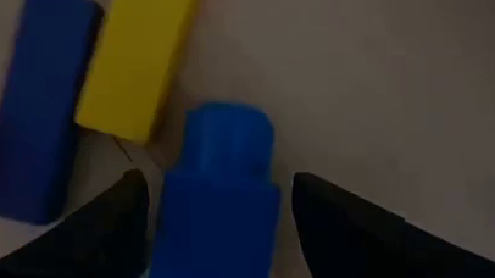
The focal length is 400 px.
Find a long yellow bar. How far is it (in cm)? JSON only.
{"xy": [133, 65], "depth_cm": 12.3}
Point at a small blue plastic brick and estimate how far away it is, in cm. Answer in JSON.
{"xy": [35, 128], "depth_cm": 12.6}
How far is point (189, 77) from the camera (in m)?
0.137
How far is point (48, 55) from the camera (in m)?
0.127
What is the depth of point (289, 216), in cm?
13.3
